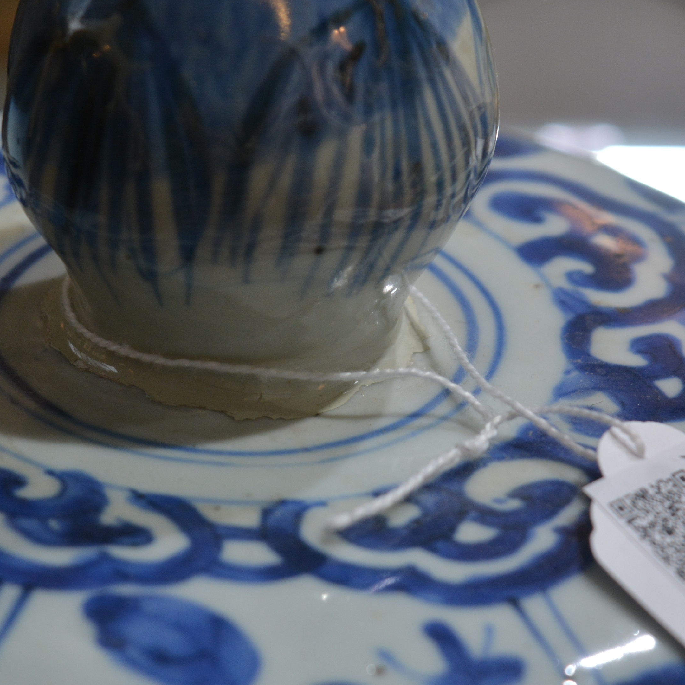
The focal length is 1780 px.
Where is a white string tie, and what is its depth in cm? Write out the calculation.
Position in the image: (390, 373)
Edges: (65, 322), (643, 454)
Apparent span = sqrt((643 - 65)^2 + (454 - 322)^2) = 593 px
True span: about 7.3 cm
Depth = focal length * true span / apparent span = 1780 * 7.3 / 593 = 21.9 cm
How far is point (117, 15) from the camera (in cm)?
20.0
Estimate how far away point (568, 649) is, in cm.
19.7
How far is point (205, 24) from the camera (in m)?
0.20
